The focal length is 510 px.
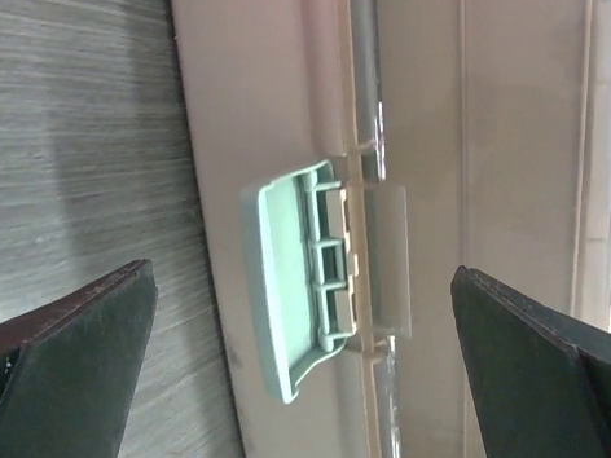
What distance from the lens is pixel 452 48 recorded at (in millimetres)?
185

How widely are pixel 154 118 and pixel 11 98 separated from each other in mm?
72

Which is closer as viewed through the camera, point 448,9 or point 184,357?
point 448,9

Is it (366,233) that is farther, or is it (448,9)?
(366,233)

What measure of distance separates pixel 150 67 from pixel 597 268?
21.8 cm

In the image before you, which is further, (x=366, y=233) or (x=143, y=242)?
(x=143, y=242)

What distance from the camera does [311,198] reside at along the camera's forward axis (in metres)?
0.207

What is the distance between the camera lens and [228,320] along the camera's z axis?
11.89 inches

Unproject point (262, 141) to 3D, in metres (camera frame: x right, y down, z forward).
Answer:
(-0.020, -0.040, 0.234)

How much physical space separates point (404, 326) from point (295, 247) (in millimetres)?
60

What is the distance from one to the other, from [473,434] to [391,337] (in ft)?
0.182

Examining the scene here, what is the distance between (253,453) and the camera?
33.2 cm

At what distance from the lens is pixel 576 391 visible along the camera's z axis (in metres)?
0.081

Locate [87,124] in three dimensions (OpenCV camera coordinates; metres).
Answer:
(-0.097, -0.047, 0.226)

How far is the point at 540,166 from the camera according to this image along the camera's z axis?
18.0cm

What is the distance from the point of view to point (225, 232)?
0.276m

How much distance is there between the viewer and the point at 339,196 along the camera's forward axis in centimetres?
20.5

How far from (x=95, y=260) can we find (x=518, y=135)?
18.9cm

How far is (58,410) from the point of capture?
93 millimetres

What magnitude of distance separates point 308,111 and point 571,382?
0.154 metres

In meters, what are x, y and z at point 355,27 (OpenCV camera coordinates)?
(0.019, -0.077, 0.192)

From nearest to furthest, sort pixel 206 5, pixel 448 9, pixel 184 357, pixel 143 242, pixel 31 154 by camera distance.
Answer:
pixel 448 9 → pixel 31 154 → pixel 206 5 → pixel 143 242 → pixel 184 357

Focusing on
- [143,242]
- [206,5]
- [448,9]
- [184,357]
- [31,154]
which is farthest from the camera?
[184,357]
